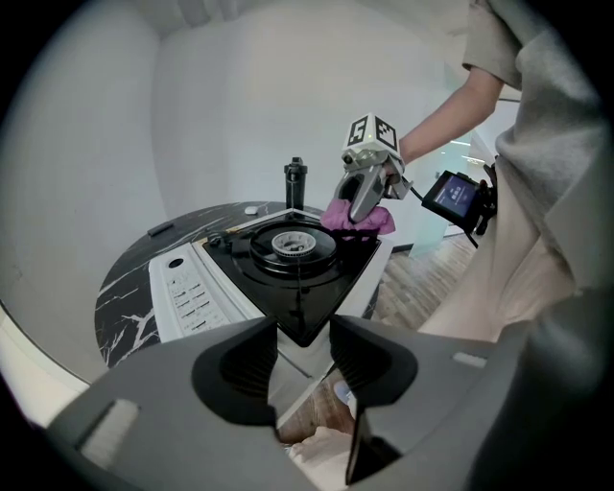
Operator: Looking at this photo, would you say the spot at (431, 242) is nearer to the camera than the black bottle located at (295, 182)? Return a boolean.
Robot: false
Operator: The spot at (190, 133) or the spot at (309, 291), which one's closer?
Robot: spot at (309, 291)
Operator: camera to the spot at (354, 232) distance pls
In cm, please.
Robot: 22.9
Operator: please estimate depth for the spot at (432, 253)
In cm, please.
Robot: 187.1
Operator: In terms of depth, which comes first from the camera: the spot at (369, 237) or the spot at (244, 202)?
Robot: spot at (369, 237)
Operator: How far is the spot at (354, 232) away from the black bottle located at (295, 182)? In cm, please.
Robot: 37.0
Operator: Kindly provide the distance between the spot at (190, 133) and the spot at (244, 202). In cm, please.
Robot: 62.6
